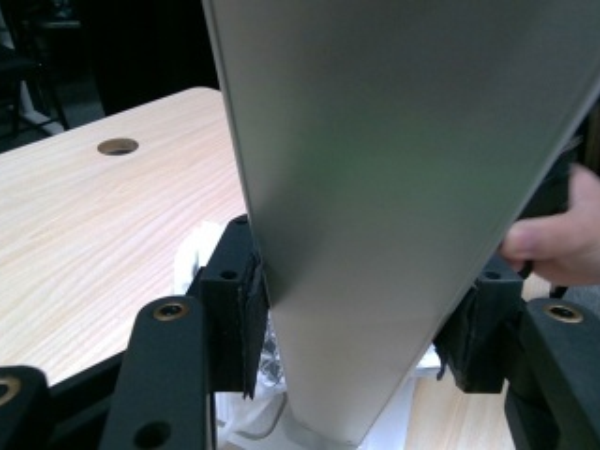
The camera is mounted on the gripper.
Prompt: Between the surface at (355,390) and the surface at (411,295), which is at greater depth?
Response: I think the surface at (355,390).

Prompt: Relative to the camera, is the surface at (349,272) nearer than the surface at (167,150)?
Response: yes

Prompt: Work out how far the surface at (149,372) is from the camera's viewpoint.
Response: Maybe 5.8 centimetres.

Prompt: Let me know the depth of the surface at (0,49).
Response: Roughly 133.1 centimetres from the viewpoint.

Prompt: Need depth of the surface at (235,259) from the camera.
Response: I'd estimate 8.6 centimetres.

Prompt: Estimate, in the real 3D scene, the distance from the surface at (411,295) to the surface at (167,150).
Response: I'd say 50.0 centimetres.

